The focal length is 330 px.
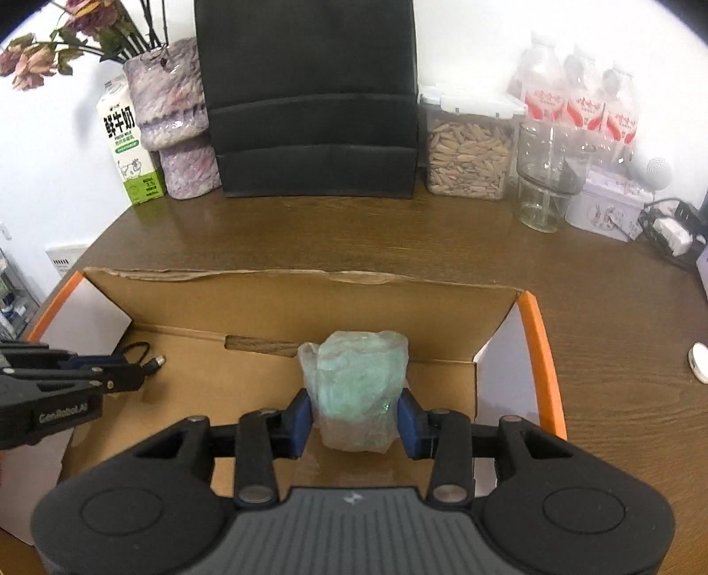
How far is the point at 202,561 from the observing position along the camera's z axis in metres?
0.04

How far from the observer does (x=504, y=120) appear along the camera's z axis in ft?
0.91

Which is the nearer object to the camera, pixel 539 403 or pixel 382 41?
pixel 539 403

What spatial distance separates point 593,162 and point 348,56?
0.32 metres

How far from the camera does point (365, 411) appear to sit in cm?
13.4

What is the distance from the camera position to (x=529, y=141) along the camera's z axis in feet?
0.95

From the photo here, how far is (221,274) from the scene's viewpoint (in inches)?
7.45

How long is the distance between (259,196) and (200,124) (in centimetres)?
13.7

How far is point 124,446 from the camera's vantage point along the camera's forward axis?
0.591 feet

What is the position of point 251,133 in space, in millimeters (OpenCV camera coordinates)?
(-127, -226, 341)

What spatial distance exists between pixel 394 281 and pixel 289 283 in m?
0.06

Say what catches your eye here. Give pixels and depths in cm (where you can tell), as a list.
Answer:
- glass (547, 185)
- box (310, 300): 19.1 cm
- small white cap (699, 363)

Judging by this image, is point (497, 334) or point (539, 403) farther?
point (497, 334)

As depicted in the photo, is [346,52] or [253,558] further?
[346,52]

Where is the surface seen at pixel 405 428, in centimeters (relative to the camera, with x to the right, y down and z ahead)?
(1.8, 3.9, 11.4)

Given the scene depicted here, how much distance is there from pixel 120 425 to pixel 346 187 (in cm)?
34.0

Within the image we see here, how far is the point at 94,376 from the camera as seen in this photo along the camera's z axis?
0.14 metres

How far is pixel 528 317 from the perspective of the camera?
0.485 feet
